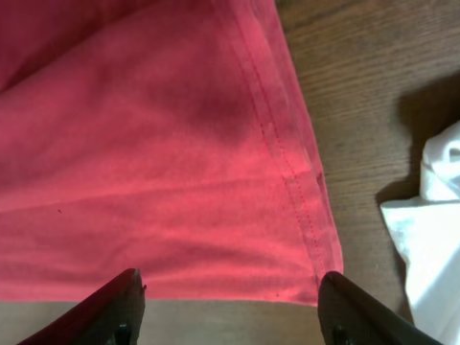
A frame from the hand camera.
The fabric at [124, 157] — left of the gripper or not?
yes
tcp to the fabric at [124, 157] along the approach axis, how far
(Unit: cm) Number only.
8.4
